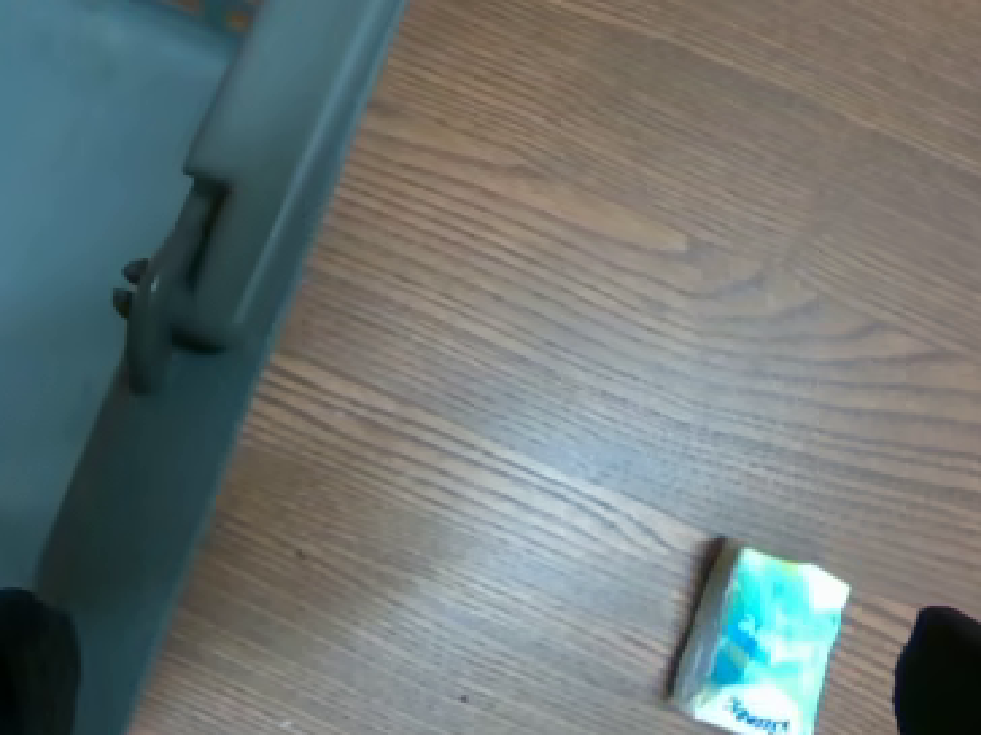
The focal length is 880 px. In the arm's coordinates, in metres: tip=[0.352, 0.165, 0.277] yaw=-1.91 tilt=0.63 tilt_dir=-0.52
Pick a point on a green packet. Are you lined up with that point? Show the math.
Green packet: pixel (764, 631)
Spot straight below the gripper: (389, 520)
Error right in the image ~ 0.150 m
Error up in the image ~ -0.043 m
Image right, in the arm's axes = (cos(yaw), sin(yaw)) = (cos(-1.91), sin(-1.91)) = (-0.333, -0.943)
Image up, in the arm's axes = (-sin(yaw), cos(yaw)) = (0.943, -0.333)
Move = error right * image right + error up * image up = 0.150 * (-0.333, -0.943) + (-0.043) * (0.943, -0.333) = (-0.090, -0.127) m
Goal = tip + move = (0.352, 0.165) + (-0.090, -0.127) = (0.262, 0.038) m
Length of the move = sqrt((-0.090)**2 + (-0.127)**2) = 0.156 m
Lined up (within 0.02 m)? 0.156 >= 0.02, so no
